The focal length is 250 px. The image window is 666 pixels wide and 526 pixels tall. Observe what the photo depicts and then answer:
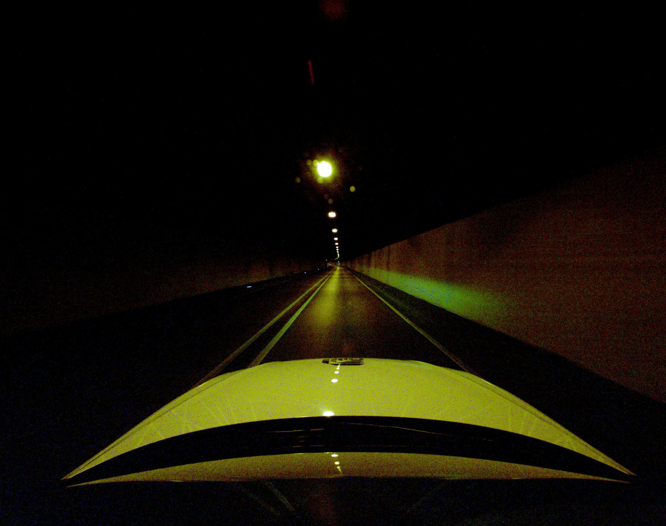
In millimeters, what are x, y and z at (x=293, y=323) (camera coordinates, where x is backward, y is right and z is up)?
(-6851, -1070, -1597)

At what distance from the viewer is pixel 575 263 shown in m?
3.42

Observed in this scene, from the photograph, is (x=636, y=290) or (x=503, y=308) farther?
(x=503, y=308)

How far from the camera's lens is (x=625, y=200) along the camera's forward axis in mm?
2798

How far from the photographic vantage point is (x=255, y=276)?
19.1 m

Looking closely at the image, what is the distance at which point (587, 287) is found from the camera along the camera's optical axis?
3239mm

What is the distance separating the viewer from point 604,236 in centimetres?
303

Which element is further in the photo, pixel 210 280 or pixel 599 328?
pixel 210 280

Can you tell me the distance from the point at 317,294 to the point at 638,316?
1168 centimetres

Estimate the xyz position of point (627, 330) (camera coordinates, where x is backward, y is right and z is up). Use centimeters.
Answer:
(-276, 328, -74)

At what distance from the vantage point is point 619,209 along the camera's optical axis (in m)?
2.88

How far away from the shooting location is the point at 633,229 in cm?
274

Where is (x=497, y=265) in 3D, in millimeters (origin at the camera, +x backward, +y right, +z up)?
(-5126, 3370, -54)

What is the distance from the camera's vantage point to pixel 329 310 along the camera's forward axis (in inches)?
347

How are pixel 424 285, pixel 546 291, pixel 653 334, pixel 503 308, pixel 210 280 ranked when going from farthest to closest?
pixel 210 280 → pixel 424 285 → pixel 503 308 → pixel 546 291 → pixel 653 334

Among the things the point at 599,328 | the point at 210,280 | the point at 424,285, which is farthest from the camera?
the point at 210,280

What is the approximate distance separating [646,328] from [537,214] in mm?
2111

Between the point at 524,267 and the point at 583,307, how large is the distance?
1.17 meters

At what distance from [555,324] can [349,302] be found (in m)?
7.27

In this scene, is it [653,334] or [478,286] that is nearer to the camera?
[653,334]

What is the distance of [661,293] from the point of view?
2.47 m

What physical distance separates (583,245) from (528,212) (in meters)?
1.18

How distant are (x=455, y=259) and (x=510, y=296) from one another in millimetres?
2399
